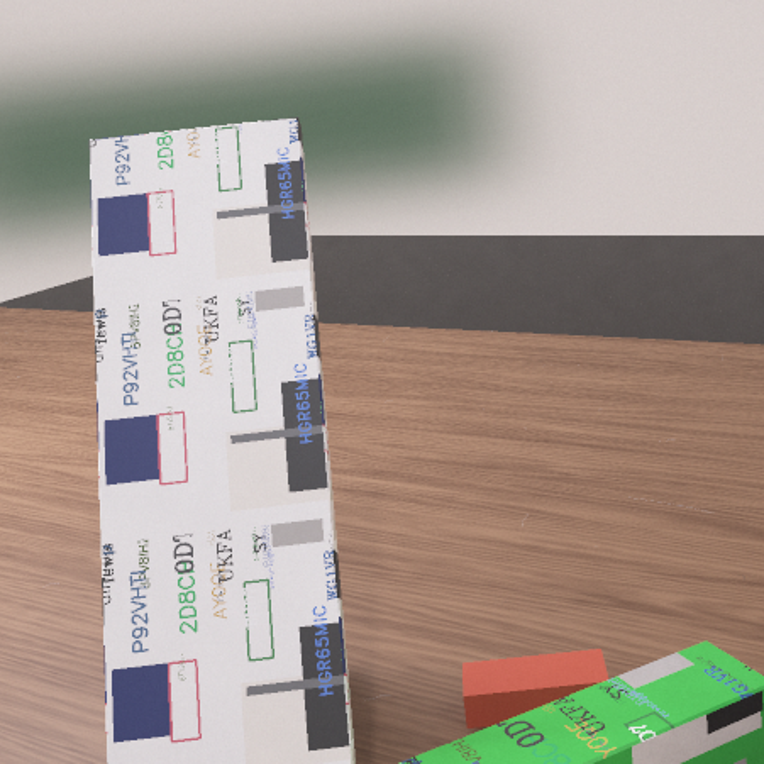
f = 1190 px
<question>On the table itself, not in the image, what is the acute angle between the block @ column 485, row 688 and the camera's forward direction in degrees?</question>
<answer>85</answer>
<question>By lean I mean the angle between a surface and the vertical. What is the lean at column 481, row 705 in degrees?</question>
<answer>0</answer>
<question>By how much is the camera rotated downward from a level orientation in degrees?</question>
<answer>16</answer>
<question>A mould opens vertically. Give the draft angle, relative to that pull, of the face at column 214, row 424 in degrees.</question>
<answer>32</answer>
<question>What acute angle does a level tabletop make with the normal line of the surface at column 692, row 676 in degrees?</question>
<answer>90</answer>
